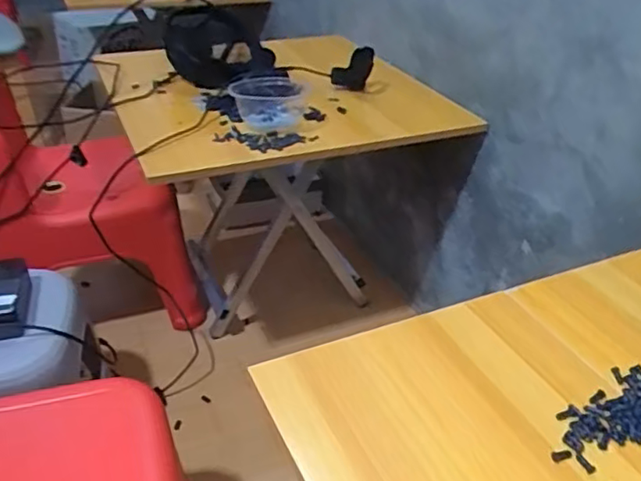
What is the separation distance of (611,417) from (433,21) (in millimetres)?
1029

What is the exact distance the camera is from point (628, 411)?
0.523 meters

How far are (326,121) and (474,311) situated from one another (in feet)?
1.796

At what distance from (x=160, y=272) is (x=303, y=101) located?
0.482m

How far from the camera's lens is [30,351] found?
0.863 meters

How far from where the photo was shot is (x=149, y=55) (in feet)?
4.225

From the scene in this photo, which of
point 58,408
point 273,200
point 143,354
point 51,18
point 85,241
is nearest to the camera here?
point 58,408

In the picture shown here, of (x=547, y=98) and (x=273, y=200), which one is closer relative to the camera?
(x=547, y=98)

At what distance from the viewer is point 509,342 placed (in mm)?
586

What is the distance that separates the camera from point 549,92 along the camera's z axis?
96.4cm

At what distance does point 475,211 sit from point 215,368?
610mm

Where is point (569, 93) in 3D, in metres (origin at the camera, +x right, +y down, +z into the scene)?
(0.376, -0.222, 0.908)

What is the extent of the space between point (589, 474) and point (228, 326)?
0.917 m

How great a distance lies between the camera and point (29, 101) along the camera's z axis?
1.863 m

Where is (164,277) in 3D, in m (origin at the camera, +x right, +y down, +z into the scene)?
(-0.337, 0.080, 1.297)

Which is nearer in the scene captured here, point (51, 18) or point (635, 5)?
point (635, 5)

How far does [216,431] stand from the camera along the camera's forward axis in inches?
43.98

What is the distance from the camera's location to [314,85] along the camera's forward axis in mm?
1168

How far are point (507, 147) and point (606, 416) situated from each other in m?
0.659

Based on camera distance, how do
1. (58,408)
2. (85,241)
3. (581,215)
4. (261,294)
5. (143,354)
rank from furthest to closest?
1. (261,294)
2. (143,354)
3. (85,241)
4. (581,215)
5. (58,408)

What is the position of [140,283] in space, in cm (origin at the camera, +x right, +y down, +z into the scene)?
(-42.8, 10.3, 142.7)

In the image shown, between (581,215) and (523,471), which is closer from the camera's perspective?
(523,471)

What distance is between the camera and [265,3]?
1980mm
